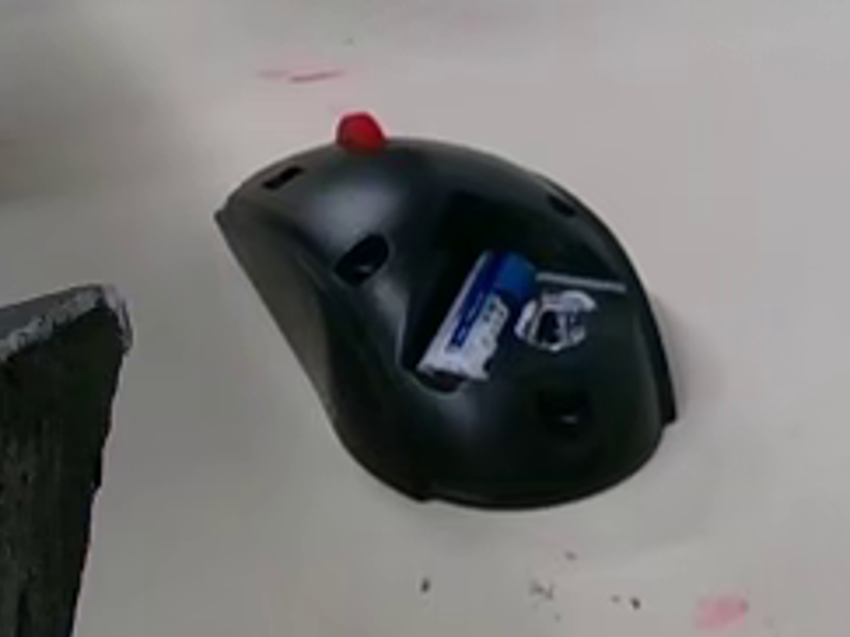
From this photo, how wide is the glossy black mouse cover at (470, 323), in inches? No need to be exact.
2 inches
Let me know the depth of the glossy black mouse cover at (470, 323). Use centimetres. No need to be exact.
23 centimetres
